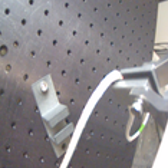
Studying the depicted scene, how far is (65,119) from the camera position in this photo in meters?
0.218

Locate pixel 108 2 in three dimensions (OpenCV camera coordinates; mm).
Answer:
(45, -114, 261)

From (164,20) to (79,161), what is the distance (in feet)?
4.416

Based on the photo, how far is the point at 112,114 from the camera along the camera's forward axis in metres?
0.268

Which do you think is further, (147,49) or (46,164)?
(147,49)

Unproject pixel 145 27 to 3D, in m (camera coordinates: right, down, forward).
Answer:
(0.145, -0.100, 0.327)

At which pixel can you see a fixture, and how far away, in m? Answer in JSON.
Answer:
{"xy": [53, 115], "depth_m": 0.180}

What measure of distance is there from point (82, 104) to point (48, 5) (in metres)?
0.122

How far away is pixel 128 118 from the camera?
293 mm

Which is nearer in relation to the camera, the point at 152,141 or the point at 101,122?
the point at 101,122

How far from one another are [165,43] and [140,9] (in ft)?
2.767

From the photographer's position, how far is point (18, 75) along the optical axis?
0.585 ft

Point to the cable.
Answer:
(84,117)

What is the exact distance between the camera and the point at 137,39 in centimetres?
30.7

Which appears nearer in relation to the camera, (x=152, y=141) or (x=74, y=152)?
(x=74, y=152)

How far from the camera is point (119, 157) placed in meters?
0.282

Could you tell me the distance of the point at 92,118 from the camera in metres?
0.243

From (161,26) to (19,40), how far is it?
4.469 feet

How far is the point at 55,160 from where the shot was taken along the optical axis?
20.7 cm
